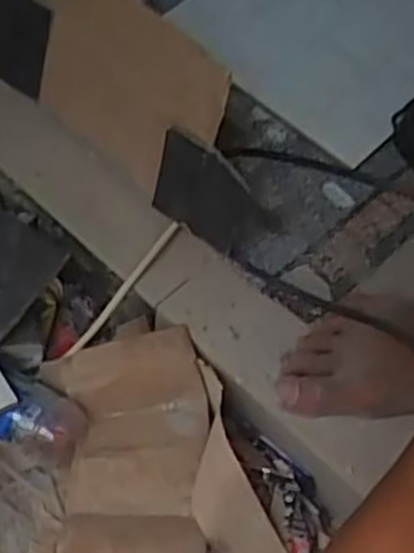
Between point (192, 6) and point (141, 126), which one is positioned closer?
point (141, 126)

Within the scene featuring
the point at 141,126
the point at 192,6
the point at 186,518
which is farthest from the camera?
the point at 192,6

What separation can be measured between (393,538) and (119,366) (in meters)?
0.322

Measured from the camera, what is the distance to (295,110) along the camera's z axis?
80.4cm

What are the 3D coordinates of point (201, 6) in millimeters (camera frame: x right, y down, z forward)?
(-8, -270, 880)

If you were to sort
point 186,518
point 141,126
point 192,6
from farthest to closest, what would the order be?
point 192,6, point 141,126, point 186,518

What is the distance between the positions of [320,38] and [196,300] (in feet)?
1.083

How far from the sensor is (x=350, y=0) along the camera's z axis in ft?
2.972

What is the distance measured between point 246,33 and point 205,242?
258 mm

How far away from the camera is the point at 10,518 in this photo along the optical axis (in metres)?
0.599

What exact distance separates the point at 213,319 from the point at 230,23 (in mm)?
339

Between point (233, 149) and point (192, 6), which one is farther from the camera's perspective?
point (192, 6)

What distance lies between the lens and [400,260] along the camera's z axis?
0.731m

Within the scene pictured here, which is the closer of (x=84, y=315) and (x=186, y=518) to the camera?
(x=186, y=518)

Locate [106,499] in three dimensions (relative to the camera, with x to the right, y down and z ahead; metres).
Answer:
(-0.078, 0.172, 0.600)

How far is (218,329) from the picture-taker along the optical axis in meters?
0.675

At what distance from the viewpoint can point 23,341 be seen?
0.667 metres

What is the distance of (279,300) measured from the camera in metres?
0.693

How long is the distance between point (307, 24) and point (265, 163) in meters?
0.194

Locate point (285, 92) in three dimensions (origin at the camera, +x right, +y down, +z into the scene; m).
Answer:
(0.073, -0.172, 0.815)

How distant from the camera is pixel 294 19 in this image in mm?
876

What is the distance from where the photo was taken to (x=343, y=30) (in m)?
0.873

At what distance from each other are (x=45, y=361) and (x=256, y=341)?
18.3cm
